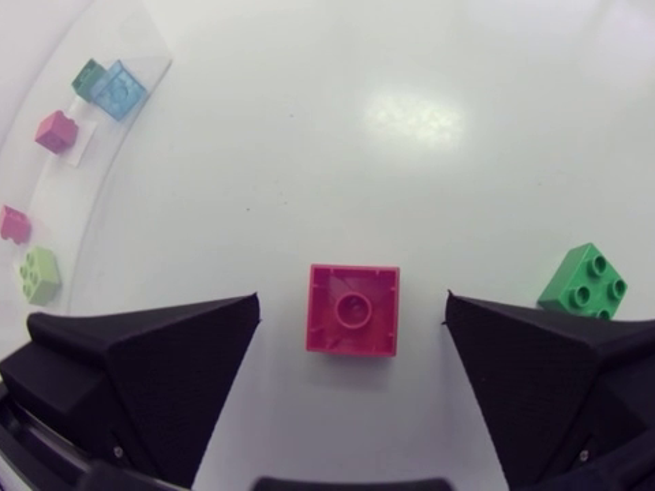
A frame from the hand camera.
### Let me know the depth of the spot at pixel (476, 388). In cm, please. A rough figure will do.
8 cm

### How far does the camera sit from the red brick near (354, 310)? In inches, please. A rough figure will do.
4 in

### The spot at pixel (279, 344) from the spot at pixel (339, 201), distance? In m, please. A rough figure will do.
0.07 m

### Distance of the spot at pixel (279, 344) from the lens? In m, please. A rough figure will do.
0.13 m

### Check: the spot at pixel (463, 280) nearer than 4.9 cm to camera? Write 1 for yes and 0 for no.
0

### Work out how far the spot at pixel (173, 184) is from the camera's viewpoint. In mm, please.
157 mm

